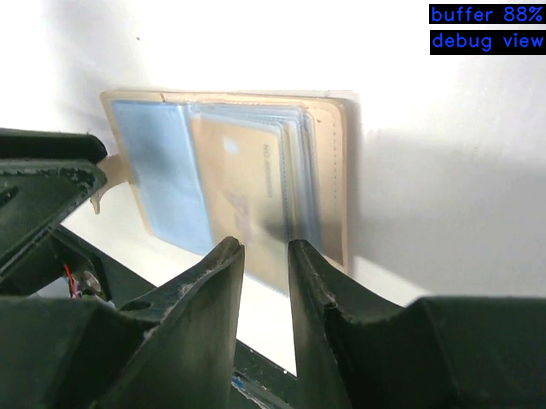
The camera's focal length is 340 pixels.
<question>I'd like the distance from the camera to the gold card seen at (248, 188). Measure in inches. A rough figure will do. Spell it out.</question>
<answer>Six inches.</answer>
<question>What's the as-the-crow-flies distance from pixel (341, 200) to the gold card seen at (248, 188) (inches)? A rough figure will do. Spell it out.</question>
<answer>Two inches.</answer>
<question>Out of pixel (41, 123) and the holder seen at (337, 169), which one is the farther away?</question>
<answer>Pixel (41, 123).</answer>
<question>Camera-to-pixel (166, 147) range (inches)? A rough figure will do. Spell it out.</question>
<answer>Seven inches.</answer>
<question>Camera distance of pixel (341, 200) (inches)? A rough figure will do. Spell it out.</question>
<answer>Five inches.</answer>
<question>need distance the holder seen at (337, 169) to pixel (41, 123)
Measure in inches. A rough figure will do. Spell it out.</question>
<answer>Ten inches.</answer>
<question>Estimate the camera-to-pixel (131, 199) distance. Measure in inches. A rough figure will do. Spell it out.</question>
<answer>Nine inches.</answer>
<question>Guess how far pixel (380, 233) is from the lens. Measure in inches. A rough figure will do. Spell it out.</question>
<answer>Five inches.</answer>
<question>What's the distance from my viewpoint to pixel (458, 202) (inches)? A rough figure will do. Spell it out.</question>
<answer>Four inches.</answer>
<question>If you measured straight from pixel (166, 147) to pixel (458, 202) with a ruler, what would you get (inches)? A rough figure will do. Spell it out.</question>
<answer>Six inches.</answer>
